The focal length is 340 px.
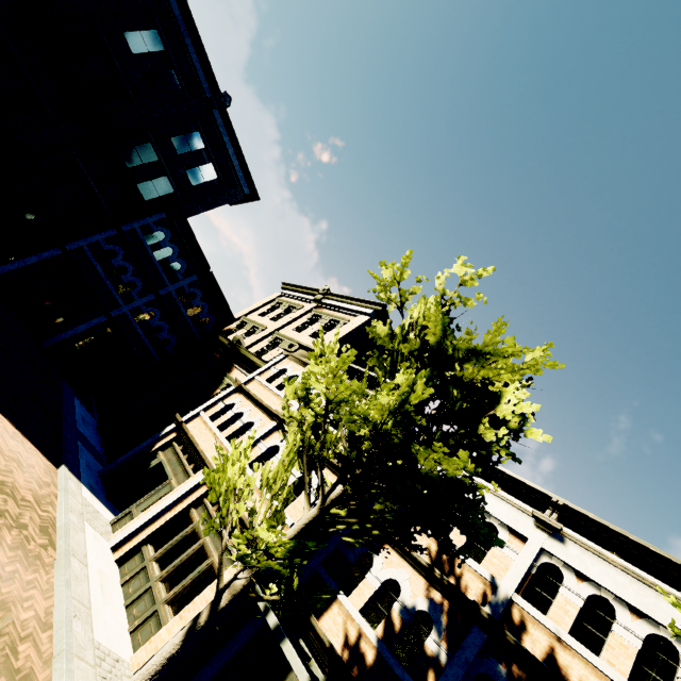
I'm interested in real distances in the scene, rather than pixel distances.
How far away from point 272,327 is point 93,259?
34.1 ft

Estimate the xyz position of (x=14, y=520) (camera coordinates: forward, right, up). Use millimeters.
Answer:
(6977, -6682, -3695)

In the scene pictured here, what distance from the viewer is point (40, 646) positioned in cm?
560

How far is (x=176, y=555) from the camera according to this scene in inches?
375

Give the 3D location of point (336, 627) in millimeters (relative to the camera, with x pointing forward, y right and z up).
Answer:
(8211, -90, -6915)

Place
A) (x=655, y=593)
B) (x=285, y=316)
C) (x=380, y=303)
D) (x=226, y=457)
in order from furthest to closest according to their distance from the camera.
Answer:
(x=285, y=316) → (x=380, y=303) → (x=655, y=593) → (x=226, y=457)

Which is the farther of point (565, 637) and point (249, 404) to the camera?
point (249, 404)

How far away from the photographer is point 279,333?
816 inches

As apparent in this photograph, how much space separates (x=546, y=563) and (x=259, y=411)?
10.2 m

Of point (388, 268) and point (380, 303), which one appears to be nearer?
point (388, 268)

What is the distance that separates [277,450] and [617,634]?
943 centimetres

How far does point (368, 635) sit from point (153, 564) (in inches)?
237

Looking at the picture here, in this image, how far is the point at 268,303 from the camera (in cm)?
2616

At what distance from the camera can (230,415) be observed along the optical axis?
1402 centimetres

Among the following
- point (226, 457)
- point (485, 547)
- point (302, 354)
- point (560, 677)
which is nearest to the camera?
point (226, 457)

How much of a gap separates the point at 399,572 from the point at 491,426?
16.9ft

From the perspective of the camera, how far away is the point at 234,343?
20.0 m

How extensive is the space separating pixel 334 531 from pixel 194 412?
8078 mm

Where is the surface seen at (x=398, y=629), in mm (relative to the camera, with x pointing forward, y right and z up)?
(7848, 1337, -6658)

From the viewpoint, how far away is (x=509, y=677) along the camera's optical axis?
22.0 ft

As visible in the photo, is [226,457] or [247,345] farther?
[247,345]

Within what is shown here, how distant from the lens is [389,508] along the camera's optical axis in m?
6.35

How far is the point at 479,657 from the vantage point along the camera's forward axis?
7.07 metres
